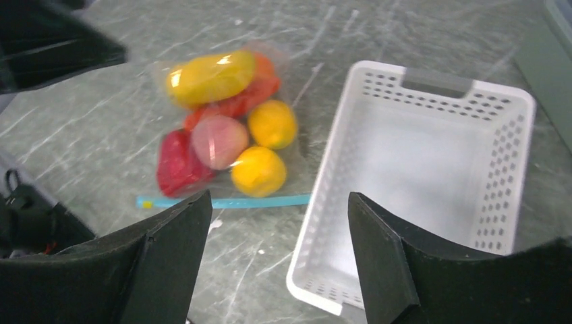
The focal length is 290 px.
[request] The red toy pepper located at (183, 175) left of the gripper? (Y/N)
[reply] Y
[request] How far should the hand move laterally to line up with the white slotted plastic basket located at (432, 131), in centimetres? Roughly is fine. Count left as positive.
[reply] -21
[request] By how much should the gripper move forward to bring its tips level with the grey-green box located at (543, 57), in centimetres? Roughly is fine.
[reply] 25
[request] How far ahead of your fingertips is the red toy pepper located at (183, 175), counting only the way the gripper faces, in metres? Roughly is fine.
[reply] 0.15
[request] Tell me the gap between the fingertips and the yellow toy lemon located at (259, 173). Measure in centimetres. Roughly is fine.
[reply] 23
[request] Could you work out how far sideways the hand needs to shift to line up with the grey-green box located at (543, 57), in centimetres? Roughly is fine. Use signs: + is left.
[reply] -32
